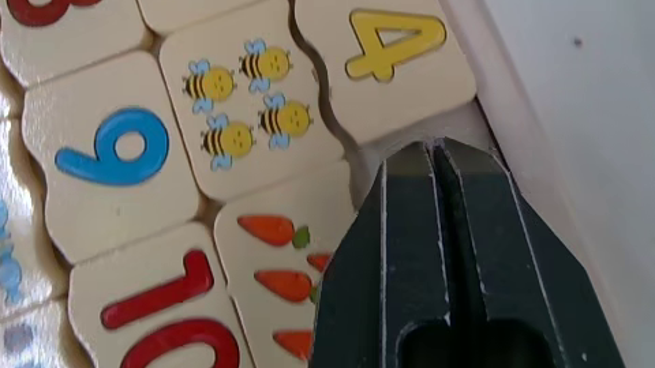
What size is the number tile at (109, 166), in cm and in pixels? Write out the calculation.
Actual span ≈ 3.5 cm
Opposite edges: (77, 72), (134, 240)
Span in the image = √((134 - 77)² + (240 - 72)²) = 177 px
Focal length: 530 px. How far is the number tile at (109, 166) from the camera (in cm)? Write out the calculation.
Distance = focal length × actual span / span in the image = 530 × 3.5 / 177 = 10.5 cm
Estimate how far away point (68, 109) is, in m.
0.101
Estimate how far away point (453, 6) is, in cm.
10.7
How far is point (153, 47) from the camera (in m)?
0.104
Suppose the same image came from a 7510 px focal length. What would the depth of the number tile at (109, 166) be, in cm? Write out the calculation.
Distance = focal length × actual span / span in the image = 7510 × 3.5 / 177 = 148.5 cm
